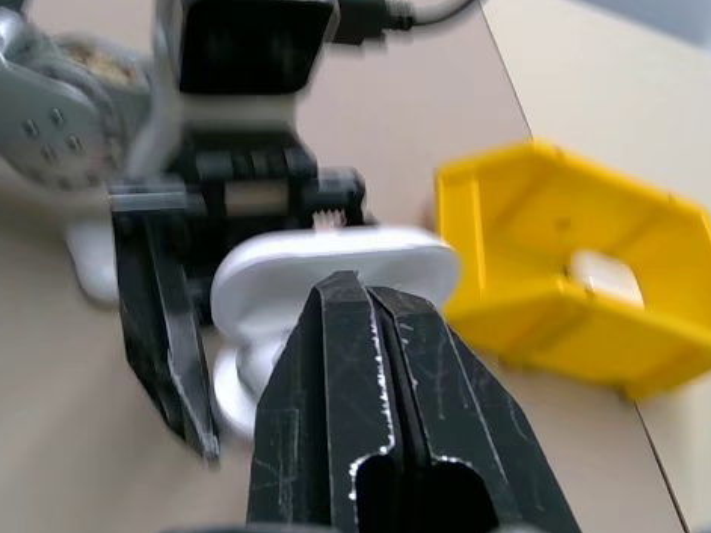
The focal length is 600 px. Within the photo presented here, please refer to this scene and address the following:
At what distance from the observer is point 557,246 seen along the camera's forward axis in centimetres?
41.0

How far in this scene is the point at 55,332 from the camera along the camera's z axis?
0.845ft

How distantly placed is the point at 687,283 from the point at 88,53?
35.5 cm

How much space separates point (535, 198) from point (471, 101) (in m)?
0.162

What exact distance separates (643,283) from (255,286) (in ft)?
1.150

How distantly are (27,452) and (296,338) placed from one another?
207 millimetres

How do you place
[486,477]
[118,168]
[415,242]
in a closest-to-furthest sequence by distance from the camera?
[486,477] → [415,242] → [118,168]

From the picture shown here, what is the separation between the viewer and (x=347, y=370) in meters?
0.066

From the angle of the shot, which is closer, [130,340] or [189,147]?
[130,340]

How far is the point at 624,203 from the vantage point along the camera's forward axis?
1.261 feet

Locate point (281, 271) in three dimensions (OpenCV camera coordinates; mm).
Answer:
(-15, 1, 119)

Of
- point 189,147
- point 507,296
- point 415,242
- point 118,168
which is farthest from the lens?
point 507,296

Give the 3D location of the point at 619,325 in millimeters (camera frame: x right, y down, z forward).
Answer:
(134, 30, 310)

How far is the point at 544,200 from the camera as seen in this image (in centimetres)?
38.1

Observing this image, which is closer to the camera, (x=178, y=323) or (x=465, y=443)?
(x=465, y=443)

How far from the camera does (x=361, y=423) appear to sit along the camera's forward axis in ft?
0.199

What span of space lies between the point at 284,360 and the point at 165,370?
0.071 metres

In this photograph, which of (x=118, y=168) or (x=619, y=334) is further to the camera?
(x=619, y=334)

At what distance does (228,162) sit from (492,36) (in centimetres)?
50.7

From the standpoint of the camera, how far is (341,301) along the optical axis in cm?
7.8

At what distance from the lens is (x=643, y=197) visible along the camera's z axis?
38.1 cm

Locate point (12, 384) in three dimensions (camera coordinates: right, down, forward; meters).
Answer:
(-0.143, 0.049, 0.239)

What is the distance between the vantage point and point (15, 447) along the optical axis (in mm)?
227
